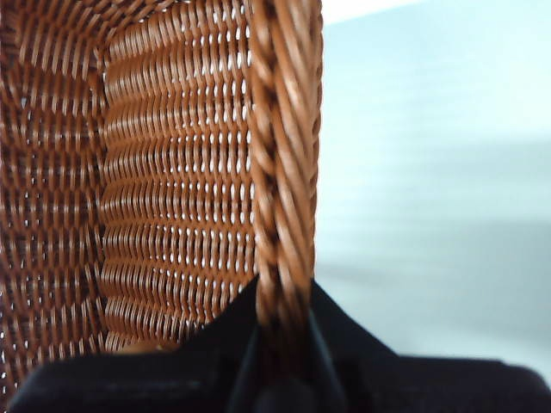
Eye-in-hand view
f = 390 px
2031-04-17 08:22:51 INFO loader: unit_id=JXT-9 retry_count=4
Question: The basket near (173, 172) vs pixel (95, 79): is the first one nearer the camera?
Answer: Yes

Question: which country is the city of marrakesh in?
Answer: marrakesh is in morocco.

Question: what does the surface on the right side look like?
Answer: it's a plain, pale bluish-white surface that looks smooth and a bit blurry.

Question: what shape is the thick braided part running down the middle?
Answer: it's long and fairly straight, like a twisted rope.

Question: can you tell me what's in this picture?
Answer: it's a close-up of a brown woven basket with a braided rim beside a pale surface, with dark gripper parts at the bottom.

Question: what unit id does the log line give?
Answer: JXT-9

